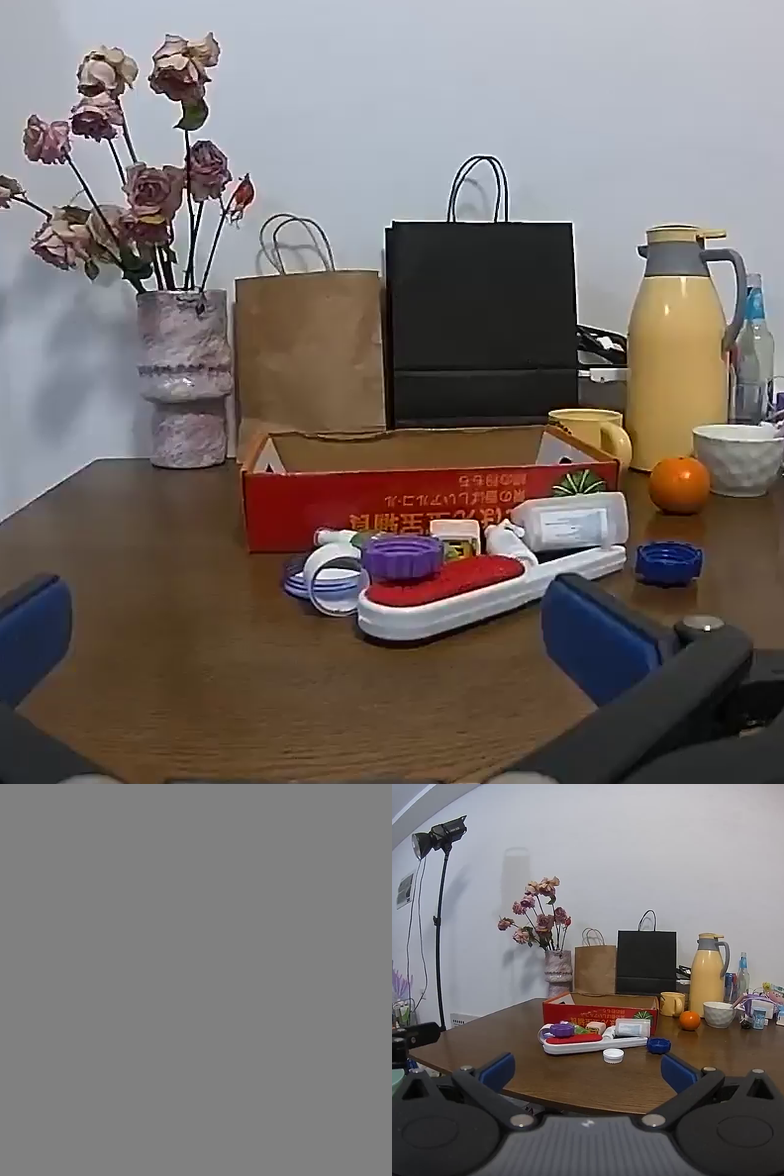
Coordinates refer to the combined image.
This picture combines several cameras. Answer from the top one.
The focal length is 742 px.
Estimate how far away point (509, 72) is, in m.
1.034
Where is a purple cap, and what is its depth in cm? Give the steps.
Location: (402, 559)
Endpoints: (360, 559), (442, 559)
Span in pixels = 442 - 360 = 82 px
True span ≈ 5.4 cm
Distance from the camera = focal length · true span / span in pixels = 742 · 5.4 / 82 = 48.9 cm
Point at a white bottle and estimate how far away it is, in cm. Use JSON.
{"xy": [570, 523], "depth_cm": 54.6}
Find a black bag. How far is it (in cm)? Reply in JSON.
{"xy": [479, 321], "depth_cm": 96.5}
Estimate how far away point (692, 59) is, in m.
1.017
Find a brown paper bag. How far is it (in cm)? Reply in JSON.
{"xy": [308, 351], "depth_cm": 102.3}
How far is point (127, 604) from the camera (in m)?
0.514
